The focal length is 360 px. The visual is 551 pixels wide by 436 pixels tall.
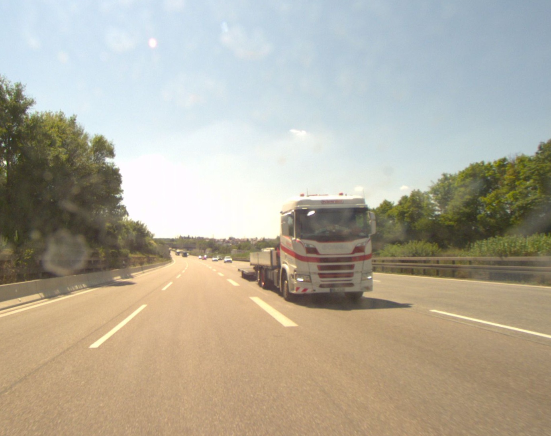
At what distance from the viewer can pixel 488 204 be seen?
177ft

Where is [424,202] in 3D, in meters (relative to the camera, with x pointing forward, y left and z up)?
(70.21, -24.39, 2.10)

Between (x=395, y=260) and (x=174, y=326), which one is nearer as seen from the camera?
(x=174, y=326)

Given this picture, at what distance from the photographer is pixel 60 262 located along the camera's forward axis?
19.1 m

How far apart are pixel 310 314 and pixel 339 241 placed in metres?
4.32

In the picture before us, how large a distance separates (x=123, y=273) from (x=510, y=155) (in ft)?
174

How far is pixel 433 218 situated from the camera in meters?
67.3

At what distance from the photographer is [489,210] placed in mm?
54926

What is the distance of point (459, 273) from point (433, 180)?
5067 cm

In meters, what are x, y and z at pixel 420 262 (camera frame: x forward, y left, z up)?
(28.23, -9.80, -3.35)

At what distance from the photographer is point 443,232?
2605 inches

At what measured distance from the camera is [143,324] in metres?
8.68

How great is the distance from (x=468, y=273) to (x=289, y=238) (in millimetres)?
11809

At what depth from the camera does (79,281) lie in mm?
18260

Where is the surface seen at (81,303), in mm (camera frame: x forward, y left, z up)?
(12639, 7587, -3284)

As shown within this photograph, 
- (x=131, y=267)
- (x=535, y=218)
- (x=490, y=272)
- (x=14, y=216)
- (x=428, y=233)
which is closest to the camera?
(x=14, y=216)

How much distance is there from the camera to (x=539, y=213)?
5355 centimetres

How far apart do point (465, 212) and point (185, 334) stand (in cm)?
5810

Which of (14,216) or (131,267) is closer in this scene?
(14,216)

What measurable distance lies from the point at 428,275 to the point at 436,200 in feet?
155

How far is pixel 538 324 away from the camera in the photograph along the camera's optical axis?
886 centimetres

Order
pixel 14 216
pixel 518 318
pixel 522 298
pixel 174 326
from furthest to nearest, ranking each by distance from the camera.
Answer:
pixel 14 216 > pixel 522 298 > pixel 518 318 > pixel 174 326

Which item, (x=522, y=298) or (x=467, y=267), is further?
(x=467, y=267)
